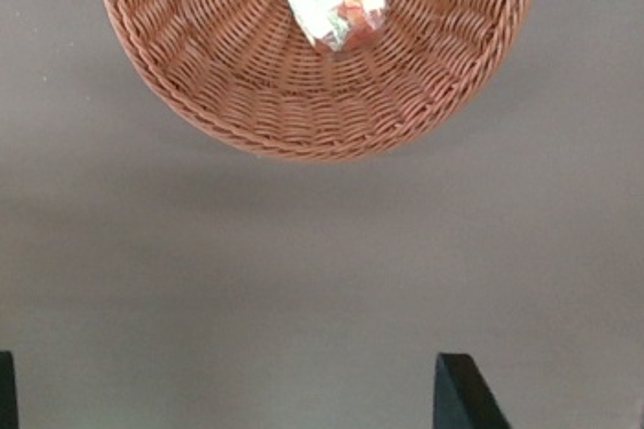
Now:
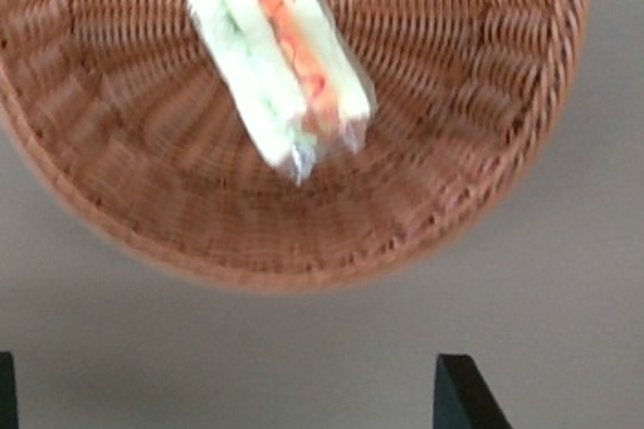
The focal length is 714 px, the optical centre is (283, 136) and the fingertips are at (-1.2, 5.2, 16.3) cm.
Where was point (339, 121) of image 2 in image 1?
[364, 11]
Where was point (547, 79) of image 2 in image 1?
[510, 4]
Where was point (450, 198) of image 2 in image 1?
[438, 93]
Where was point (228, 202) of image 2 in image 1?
[270, 98]
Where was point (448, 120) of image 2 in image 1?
[439, 38]
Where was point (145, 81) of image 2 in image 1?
[214, 1]
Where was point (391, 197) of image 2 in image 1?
[394, 93]
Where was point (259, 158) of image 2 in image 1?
[297, 60]
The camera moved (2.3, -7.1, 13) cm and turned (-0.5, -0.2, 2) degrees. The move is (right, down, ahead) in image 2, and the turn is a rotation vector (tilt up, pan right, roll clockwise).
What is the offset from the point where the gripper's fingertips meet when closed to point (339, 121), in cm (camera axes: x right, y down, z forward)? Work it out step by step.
Match in image 1: (364, 11)
Lens distortion: small
Corrected for the turn = (364, 11) rotated by (0.5, 0.2, -2) degrees = (362, 2)
Parallax in y = 2 − 121 = -119 px
Pixels from centre = 2 − 136 = -134 px
Depth = (focal length × move down − pixels from centre × move ahead) ÷ parallax = (714 × (-7.1) − (-134) × 13) ÷ (-119) = (-5069.4 − (-1742)) ÷ (-119) = -3327.4 ÷ (-119) = 28.0 cm
Right of the camera = (x − centre x) × depth ÷ focal length = (339 − 283) × 28.0 ÷ 714 = 2.2 cm
Down from the camera = (y − centre y) × depth ÷ focal length = (121 − 136) × 28.0 ÷ 714 = -0.6 cm
Offset = (right, down, depth) − fingertips = (2.2, -0.6, 28.0) − (-1.2, 5.2, 16.3) = (3.4, -5.8, 11.7) cm
Between the fingers? no
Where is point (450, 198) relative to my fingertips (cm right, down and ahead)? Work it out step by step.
Match in image 1: (438, 93)
Lens distortion: small
Corrected for the turn = (438, 93) rotated by (0.5, 0.2, -2) degrees = (439, 81)
Parallax in y = 81 − 198 = -117 px
Pixels from centre = 81 − 136 = -55 px
Depth = (focal length × move down − pixels from centre × move ahead) ÷ parallax = (714 × (-7.1) − (-55) × 13) ÷ (-117) = (-5069.4 − (-715)) ÷ (-117) = -4354.4 ÷ (-117) = 37.2 cm
Right of the camera = (x − centre x) × depth ÷ focal length = (450 − 283) × 37.2 ÷ 714 = 8.7 cm
Down from the camera = (y − centre y) × depth ÷ focal length = (198 − 136) × 37.2 ÷ 714 = 3.2 cm
Offset = (right, down, depth) − fingertips = (8.7, 3.2, 37.2) − (-1.2, 5.2, 16.3) = (9.9, -2.0, 20.9) cm
Between the fingers? no
